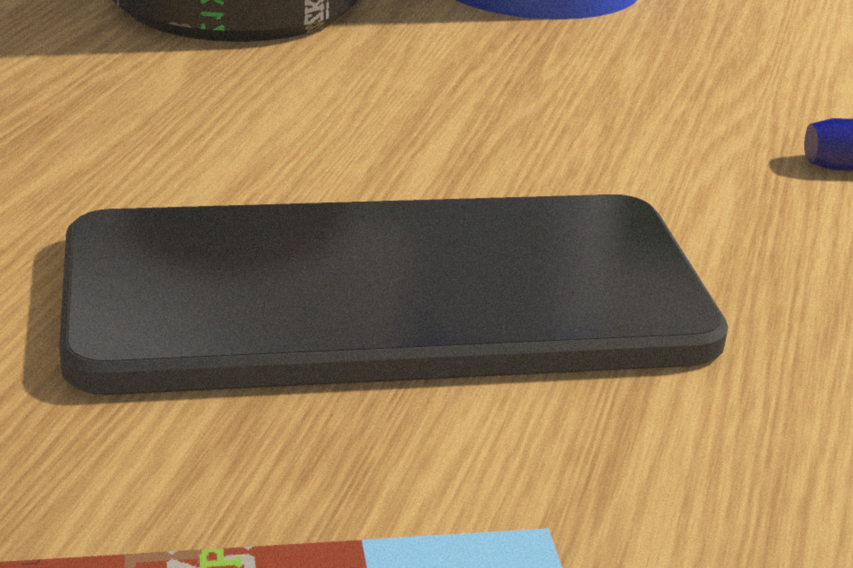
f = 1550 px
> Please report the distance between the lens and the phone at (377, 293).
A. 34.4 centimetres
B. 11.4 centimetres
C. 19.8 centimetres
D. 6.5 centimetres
A
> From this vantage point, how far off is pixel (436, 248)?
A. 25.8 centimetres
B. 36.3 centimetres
B
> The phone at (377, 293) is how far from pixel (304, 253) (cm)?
2.4 centimetres
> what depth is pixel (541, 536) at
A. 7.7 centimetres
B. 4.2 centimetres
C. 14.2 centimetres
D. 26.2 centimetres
D
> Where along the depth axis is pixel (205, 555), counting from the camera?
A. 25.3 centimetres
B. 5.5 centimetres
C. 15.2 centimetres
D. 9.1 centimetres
A
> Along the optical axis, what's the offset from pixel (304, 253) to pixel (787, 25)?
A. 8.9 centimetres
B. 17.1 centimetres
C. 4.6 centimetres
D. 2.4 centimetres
B
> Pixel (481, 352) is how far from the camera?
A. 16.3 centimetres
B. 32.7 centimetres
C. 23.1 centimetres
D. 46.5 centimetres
B
